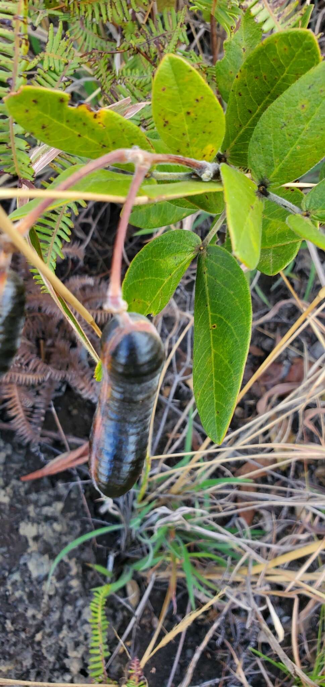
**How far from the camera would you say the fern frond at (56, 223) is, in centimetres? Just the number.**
26.4

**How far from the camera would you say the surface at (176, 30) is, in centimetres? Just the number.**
28.7

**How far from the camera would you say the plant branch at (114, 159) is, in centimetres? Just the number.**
15.1

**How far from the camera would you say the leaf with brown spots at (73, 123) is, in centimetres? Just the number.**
17.2

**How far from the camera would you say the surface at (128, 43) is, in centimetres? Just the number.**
30.1

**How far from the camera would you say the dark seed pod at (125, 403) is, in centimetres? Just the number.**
17.0

